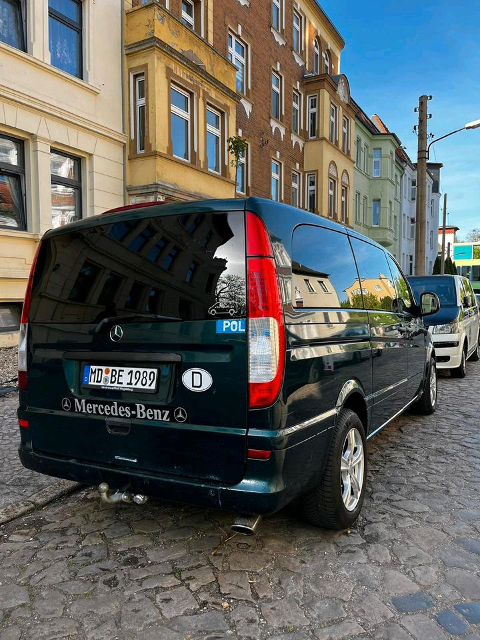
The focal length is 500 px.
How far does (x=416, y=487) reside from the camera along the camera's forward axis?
152 inches

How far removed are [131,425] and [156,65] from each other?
1076 cm

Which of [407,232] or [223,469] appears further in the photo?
[407,232]

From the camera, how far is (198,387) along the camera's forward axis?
247 cm

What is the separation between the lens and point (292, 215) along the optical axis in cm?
273

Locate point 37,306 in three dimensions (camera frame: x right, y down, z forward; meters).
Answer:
(-1.24, -0.08, 3.05)

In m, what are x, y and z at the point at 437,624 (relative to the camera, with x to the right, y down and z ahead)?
(0.89, 1.37, 2.24)

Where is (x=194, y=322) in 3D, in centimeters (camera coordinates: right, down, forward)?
(-23, 1, 247)

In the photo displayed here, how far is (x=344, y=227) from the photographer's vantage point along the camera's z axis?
142 inches

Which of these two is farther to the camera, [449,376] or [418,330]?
[449,376]

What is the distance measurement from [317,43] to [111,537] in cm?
2545

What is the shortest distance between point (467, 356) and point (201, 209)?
830cm

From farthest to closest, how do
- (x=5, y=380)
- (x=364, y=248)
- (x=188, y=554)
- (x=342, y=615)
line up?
1. (x=5, y=380)
2. (x=364, y=248)
3. (x=188, y=554)
4. (x=342, y=615)

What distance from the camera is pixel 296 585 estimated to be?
2549 millimetres

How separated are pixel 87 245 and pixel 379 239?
32268 mm

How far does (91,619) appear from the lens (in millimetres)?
2293

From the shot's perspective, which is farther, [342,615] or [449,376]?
[449,376]

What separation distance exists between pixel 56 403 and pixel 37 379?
210 millimetres

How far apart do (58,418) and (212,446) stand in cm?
105

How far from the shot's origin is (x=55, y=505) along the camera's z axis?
3615 mm

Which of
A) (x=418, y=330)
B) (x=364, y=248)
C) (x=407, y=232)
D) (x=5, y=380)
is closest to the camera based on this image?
(x=364, y=248)

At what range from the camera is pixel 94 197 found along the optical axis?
36.3 feet

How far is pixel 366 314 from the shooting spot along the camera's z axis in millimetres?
3648
